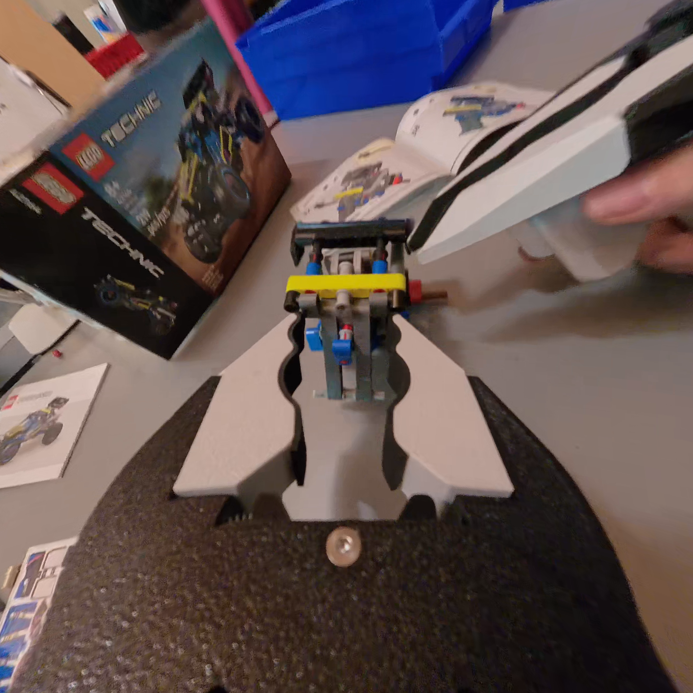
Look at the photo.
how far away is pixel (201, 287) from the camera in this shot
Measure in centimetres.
26.1 centimetres.

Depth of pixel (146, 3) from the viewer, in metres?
It's about 1.101 metres away.

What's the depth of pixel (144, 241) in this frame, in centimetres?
It's roughly 21.6 centimetres from the lens.

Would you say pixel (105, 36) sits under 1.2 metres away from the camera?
No.

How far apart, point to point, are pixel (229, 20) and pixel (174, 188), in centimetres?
I get 41.7 centimetres.

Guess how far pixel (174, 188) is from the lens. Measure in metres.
0.228 metres, roughly.

